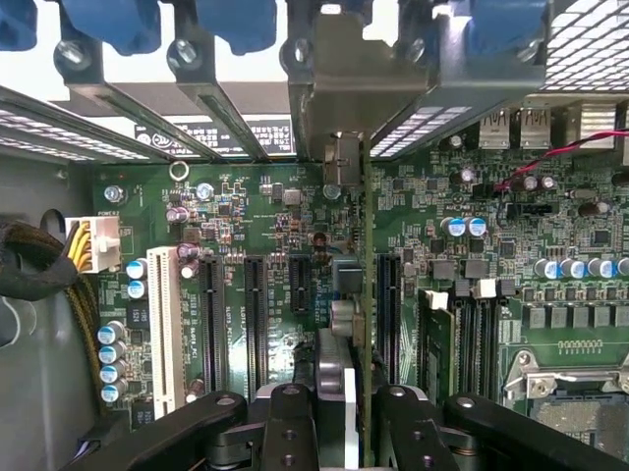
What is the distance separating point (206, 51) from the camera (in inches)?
2.68

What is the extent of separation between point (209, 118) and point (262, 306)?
0.101 m

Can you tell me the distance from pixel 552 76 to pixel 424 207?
7.3cm

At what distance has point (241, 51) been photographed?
0.066 metres

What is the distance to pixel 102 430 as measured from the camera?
0.169 metres

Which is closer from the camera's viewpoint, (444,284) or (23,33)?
(23,33)

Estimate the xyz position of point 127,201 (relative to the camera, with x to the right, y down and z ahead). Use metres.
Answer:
(-0.086, -0.018, 0.177)

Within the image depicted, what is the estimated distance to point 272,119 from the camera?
10.4cm

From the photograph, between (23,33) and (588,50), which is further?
(588,50)

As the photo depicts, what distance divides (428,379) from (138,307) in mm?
138

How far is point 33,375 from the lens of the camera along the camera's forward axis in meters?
0.148

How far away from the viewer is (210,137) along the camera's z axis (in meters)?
0.127

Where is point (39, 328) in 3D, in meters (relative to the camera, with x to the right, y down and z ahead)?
(-0.109, 0.035, 0.152)

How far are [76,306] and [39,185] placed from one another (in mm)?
54

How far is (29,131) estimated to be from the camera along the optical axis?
0.106m

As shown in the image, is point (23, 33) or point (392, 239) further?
point (392, 239)

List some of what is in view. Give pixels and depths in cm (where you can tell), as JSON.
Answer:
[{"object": "blue latches", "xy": [231, 20], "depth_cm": 6.0}, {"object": "white power connector", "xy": [96, 243], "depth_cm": 15.8}, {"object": "gpu", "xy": [366, 255]}, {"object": "green motherboard", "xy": [266, 217], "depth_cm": 17.9}, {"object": "processor socket", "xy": [575, 378], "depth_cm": 18.0}]

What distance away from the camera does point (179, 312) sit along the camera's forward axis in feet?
0.582
